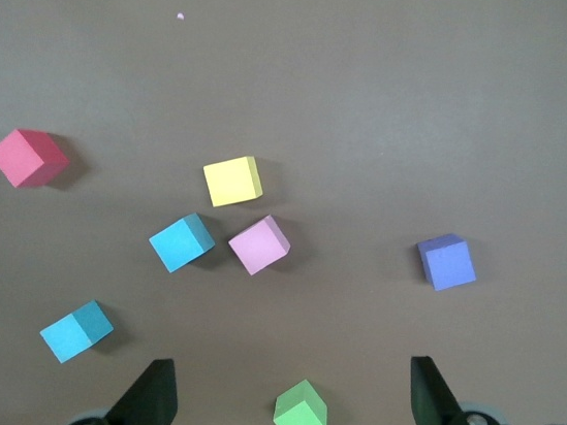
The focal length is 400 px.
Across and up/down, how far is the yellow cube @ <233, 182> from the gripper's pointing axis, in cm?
left: 10.5 centimetres / up: 6.3 centimetres
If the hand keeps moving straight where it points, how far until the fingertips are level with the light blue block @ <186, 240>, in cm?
40.5 centimetres
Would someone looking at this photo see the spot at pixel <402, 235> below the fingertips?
no
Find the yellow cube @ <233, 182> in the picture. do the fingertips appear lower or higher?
lower
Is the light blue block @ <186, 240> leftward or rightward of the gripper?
left
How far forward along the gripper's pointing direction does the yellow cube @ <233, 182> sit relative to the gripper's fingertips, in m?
0.398 metres
